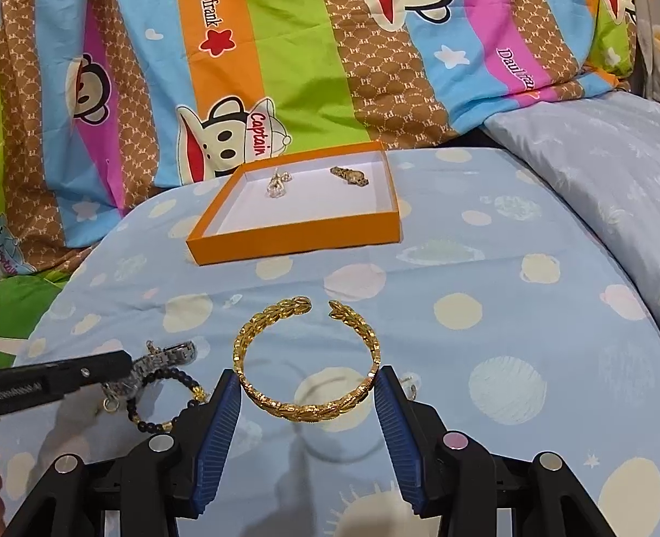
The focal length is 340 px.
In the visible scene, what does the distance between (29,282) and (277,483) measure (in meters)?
0.655

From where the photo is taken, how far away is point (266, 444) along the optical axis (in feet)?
0.570

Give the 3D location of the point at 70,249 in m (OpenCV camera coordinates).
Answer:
(-0.557, -0.054, 0.573)

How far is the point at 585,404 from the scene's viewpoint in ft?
0.477

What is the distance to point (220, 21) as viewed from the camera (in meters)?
0.505

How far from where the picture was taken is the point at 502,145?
441 mm

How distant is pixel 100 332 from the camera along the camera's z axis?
0.285m

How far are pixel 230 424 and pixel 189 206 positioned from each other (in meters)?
0.434

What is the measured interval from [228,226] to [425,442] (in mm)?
356

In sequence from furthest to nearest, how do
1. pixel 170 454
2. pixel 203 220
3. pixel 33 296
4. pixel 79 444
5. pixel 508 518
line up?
pixel 33 296, pixel 203 220, pixel 79 444, pixel 508 518, pixel 170 454

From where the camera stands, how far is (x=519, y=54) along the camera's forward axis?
19.45 inches

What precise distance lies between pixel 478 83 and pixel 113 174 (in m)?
0.749

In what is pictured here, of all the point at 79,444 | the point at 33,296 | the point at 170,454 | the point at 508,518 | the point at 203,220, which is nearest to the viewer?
the point at 170,454

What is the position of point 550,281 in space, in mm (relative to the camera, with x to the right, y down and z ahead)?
(174, 6, 225)

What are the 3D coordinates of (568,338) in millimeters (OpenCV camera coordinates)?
(163, 43, 183)

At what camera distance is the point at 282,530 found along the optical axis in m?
0.132

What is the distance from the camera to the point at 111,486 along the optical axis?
2.18 inches

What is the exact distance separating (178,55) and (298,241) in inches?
19.81

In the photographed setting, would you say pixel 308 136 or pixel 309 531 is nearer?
pixel 309 531

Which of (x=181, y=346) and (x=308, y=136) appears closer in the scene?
(x=181, y=346)

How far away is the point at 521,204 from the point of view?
31.1cm

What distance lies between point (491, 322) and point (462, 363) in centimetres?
4.1

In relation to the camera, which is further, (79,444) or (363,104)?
(363,104)
